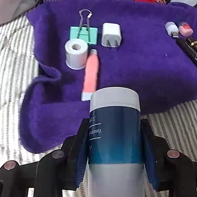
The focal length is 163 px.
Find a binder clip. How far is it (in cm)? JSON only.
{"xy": [83, 31], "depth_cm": 23.7}
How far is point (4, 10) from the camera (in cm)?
22.2
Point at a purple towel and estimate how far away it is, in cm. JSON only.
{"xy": [144, 67], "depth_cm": 24.0}
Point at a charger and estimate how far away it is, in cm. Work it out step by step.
Position in the image: (111, 34)
Edges: (101, 34), (121, 36)
Apparent size = sqrt((121 - 101)^2 + (36 - 34)^2) = 20 px
True size: about 3.0 cm
Distance = focal length * true size / apparent size = 163 * 3.0 / 20 = 24.4 cm
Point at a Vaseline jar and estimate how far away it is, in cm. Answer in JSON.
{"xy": [114, 136], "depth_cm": 9.1}
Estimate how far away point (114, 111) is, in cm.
9.8
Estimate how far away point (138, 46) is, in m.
0.26
